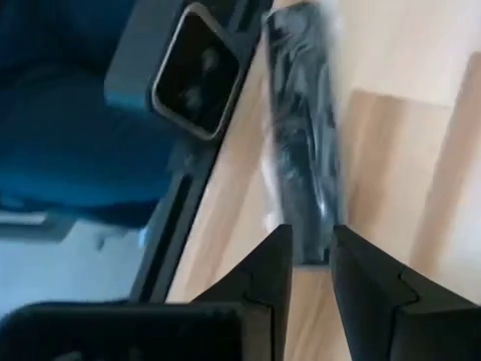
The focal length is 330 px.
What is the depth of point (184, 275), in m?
0.155
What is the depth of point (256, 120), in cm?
15.7
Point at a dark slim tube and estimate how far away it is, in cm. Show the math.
Position in the image: (301, 130)
Edge pixels: (273, 137), (336, 131)
Span in the image = √((336 − 273)² + (137 − 131)²) = 63 px
True span ≈ 2.8 cm
Distance from the camera = focal length × true span / span in the image = 330 × 2.8 / 63 = 14.7 cm
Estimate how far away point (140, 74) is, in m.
0.117
